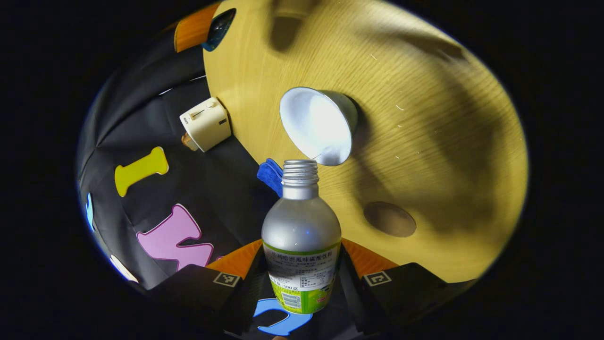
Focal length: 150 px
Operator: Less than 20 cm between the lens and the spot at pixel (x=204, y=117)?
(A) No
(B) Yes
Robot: (A) No
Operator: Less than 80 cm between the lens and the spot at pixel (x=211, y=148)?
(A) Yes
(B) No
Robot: (A) Yes
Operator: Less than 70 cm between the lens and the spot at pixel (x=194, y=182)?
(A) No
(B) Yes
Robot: (B) Yes
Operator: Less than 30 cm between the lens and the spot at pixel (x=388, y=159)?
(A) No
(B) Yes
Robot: (B) Yes
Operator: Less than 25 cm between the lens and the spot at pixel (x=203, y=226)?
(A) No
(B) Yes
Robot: (A) No
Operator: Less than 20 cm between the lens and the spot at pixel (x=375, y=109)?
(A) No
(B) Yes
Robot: (B) Yes
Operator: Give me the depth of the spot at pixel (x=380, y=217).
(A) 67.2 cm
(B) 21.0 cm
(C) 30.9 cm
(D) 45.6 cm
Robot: (B) 21.0 cm
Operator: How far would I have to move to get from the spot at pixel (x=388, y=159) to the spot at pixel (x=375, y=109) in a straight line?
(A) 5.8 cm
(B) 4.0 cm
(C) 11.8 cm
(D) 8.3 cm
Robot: (A) 5.8 cm
